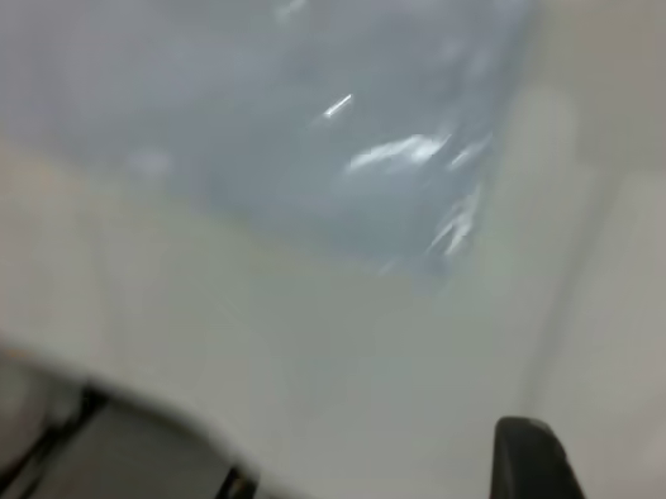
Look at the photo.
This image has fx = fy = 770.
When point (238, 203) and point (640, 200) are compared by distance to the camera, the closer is point (640, 200).
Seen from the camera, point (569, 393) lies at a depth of 0.283 metres.
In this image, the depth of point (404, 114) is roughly 0.244 metres.
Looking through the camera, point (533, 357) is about 0.280 metres away.
